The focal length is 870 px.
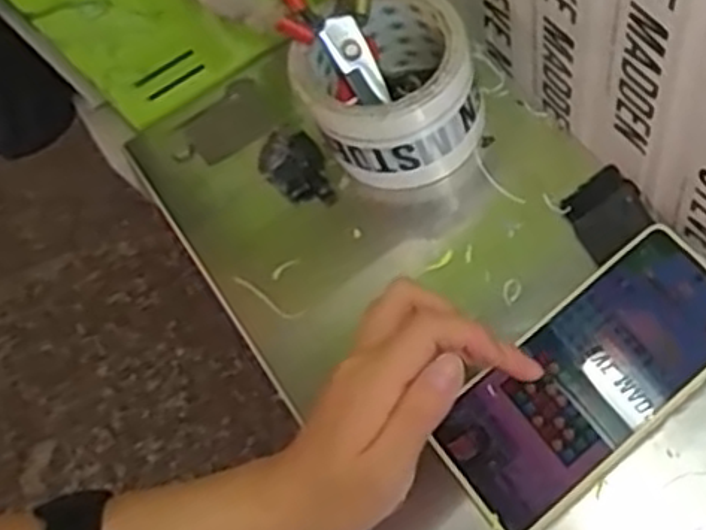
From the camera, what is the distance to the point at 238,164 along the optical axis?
2.253 ft

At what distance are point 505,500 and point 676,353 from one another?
0.367ft

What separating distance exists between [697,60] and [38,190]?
4.625 ft

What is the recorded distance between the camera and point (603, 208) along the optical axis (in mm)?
472

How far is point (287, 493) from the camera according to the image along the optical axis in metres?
0.42

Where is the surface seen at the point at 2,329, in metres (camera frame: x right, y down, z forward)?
(-0.500, 0.090, 1.501)

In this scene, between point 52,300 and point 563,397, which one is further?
point 52,300

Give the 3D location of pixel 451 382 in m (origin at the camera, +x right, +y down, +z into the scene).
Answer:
(0.045, 0.052, 0.392)

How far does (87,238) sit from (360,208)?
925 millimetres

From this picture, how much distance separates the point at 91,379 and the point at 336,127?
1034 mm

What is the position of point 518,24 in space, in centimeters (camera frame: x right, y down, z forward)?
(9.5, -13.9, 49.2)

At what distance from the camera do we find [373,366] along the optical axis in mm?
408

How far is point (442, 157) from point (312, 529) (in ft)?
0.69

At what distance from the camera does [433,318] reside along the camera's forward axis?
0.40 m

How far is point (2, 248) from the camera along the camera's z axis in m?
1.59

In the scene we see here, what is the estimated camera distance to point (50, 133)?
0.65 metres

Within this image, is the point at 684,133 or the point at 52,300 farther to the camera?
the point at 52,300

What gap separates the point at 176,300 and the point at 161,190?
803 millimetres

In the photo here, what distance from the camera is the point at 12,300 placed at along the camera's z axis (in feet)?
4.97

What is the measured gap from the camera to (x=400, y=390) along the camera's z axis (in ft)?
1.30
